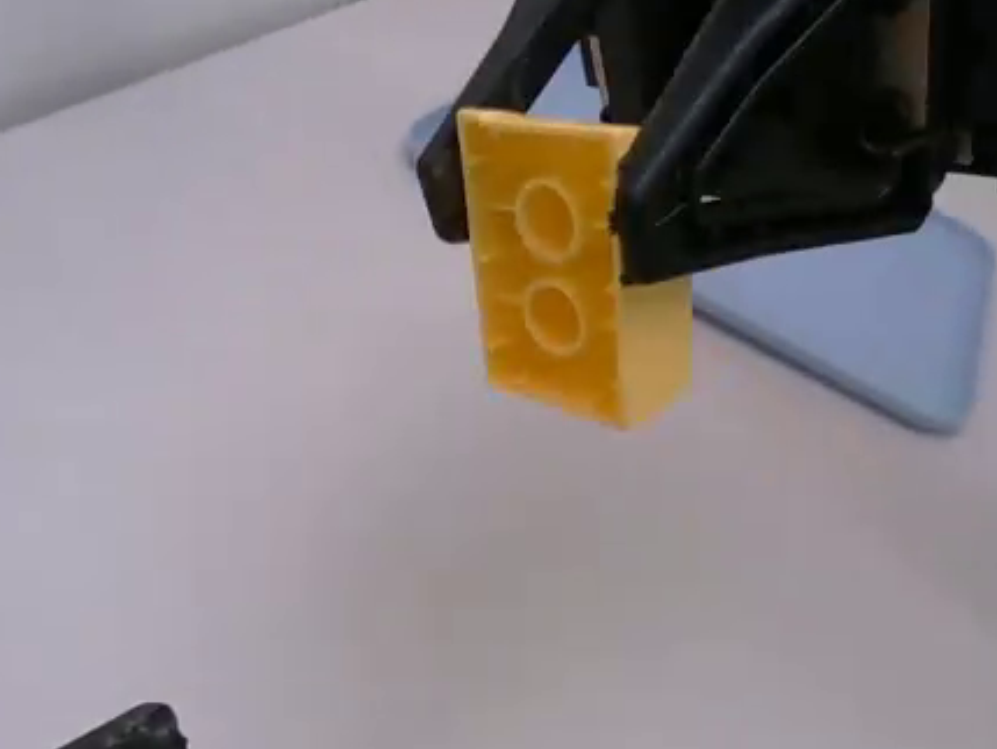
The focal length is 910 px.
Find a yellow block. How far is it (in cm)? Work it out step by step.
Location: (554, 287)
Edge pixels: (563, 123), (597, 418)
Size in pixels = √((597 - 563)² + (418 - 123)²) = 297 px
Actual size ≈ 4.3 cm
Distance = focal length × actual size / size in pixels = 910 × 4.3 / 297 = 13.2 cm
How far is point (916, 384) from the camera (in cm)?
54.1
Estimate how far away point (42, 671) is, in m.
0.282
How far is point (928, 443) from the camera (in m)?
0.515
